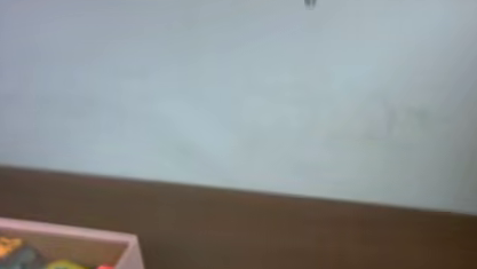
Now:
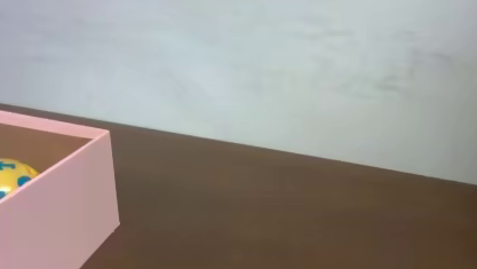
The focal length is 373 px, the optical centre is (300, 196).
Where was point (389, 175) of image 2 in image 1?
[375, 211]
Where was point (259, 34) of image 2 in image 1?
[251, 102]
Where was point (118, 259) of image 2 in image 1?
out of view
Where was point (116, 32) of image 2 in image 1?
[126, 107]
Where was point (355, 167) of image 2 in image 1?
[344, 206]
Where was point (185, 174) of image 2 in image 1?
[198, 233]
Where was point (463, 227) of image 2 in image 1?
[436, 264]
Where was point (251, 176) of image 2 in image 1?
[253, 229]
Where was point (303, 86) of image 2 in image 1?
[294, 141]
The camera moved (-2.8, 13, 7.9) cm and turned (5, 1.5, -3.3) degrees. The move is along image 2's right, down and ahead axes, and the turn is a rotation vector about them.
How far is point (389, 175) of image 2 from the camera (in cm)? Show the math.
Same point in image 1: (375, 211)
Lens distortion: small
Corrected for the turn = (375, 211) rotated by (-5, -1.5, 3.3) degrees = (364, 248)
Parallax in y = 248 - 175 = 73 px
Pixels from centre = 248 - 196 = 52 px
Depth = (focal length * move down - pixels from centre * move ahead) / parallax = (373 * 13 - 52 * 7.9) / 73 = (4849 - 410.8) / 73 = 4438.2 / 73 = 60.8 cm
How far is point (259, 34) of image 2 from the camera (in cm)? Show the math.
Same point in image 1: (251, 102)
Lens distortion: small
Corrected for the turn = (251, 102) rotated by (-5, -1.5, 3.3) degrees = (247, 133)
Parallax in y = 133 - 34 = 99 px
Pixels from centre = 133 - 196 = -63 px
Depth = (focal length * move down - pixels from centre * move ahead) / parallax = (373 * 13 - (-63) * 7.9) / 99 = (4849 - (-497.7)) / 99 = 5346.7 / 99 = 54.0 cm
